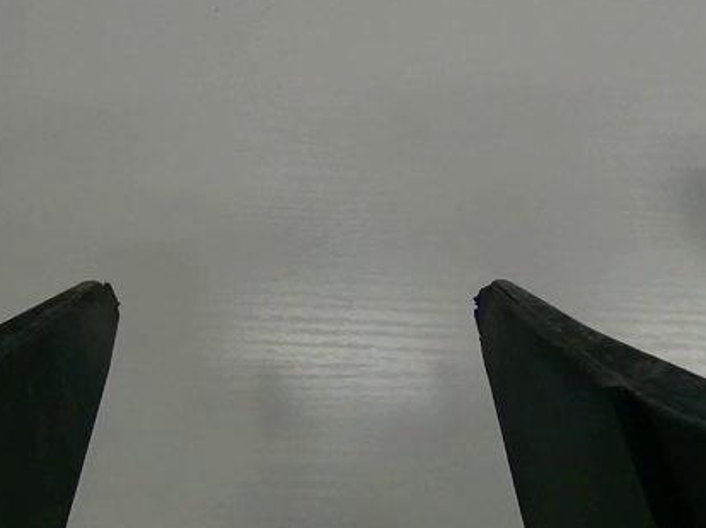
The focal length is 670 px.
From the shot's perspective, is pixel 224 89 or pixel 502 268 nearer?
pixel 502 268

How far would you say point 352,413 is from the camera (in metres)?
0.245

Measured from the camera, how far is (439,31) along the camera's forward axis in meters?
0.276

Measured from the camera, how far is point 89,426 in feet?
0.447

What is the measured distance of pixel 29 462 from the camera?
108mm

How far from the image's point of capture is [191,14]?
11.25 inches

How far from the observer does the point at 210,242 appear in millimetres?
263

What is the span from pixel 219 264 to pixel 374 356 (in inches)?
2.75

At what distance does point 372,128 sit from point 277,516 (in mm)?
151

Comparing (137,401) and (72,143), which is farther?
(72,143)

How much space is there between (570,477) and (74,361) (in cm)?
9.0

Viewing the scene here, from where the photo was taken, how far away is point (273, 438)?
24.5 cm

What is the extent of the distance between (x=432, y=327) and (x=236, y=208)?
9.0cm

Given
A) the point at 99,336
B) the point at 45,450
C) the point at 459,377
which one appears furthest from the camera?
the point at 459,377

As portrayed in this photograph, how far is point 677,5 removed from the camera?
0.892ft

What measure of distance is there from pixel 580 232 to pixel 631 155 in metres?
0.037

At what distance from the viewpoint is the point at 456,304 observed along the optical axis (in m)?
0.252

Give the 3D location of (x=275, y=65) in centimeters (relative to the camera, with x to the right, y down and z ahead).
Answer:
(-3.3, -8.5, 27.8)

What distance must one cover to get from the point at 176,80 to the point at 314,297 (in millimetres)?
112

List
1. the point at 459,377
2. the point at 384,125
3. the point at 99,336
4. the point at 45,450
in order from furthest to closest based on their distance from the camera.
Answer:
the point at 384,125
the point at 459,377
the point at 99,336
the point at 45,450

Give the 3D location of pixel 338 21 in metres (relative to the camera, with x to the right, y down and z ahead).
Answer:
(-0.006, -0.104, 0.281)

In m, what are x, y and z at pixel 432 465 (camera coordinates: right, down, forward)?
(0.027, 0.070, 0.240)

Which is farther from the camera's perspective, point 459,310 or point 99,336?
point 459,310
